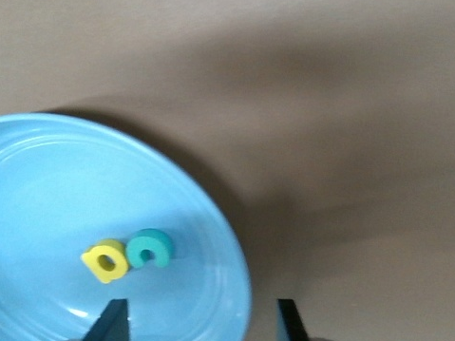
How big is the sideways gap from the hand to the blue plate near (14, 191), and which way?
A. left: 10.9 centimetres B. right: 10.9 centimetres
A.
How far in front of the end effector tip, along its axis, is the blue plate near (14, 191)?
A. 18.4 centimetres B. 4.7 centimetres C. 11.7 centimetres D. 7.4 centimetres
B.
